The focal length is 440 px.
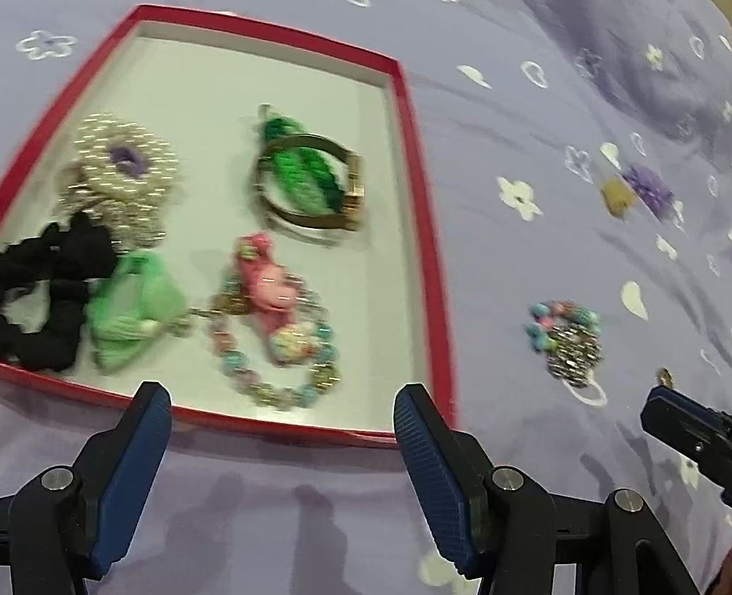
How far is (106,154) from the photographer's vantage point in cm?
18.0

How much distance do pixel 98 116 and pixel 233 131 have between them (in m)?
0.086

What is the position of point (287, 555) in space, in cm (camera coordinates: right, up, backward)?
(-2.4, -9.2, -13.8)

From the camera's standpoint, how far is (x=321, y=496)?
0.162 metres

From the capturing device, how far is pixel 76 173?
0.564 feet

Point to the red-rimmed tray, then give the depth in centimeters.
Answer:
[429, 238], 22.9 centimeters

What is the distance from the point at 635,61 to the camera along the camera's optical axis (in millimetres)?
510

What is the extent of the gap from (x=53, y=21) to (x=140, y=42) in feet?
0.247

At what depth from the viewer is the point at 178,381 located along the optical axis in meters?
0.166

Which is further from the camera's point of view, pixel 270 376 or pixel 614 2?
pixel 614 2

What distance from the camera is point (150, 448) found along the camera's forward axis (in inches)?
3.55

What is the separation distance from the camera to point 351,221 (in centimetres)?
22.8

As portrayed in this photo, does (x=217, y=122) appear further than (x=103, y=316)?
Yes

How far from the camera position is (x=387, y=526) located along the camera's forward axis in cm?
15.4

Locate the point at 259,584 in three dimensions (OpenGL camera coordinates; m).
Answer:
(-0.032, -0.102, -0.130)

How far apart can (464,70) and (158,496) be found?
1.399 feet

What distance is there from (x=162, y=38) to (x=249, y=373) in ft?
0.880

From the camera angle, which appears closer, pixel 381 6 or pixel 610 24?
pixel 381 6
